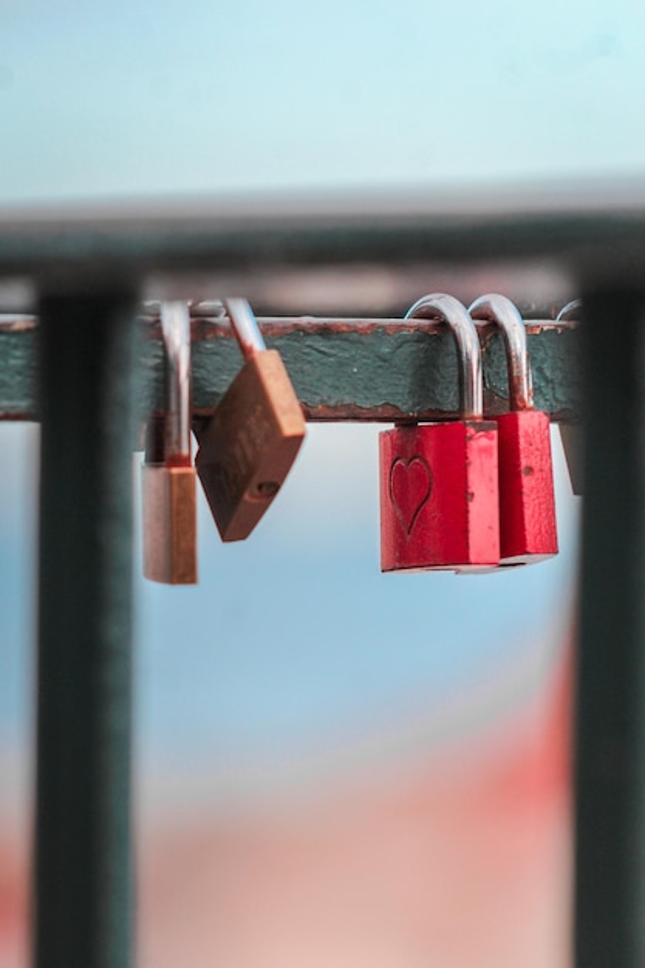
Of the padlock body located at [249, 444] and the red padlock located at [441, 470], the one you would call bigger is the red padlock.
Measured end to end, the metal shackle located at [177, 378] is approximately 36 mm.
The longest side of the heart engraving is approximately 19 mm.
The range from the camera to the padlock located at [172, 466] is 528 mm.
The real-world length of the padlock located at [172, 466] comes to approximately 65 mm.
